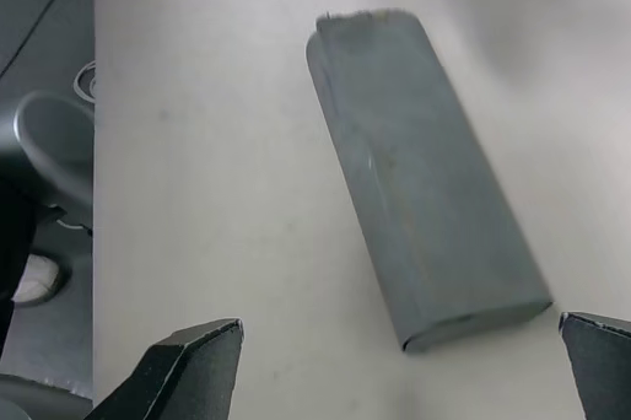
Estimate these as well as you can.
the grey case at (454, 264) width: 55 millimetres
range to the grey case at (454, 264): 169 millimetres
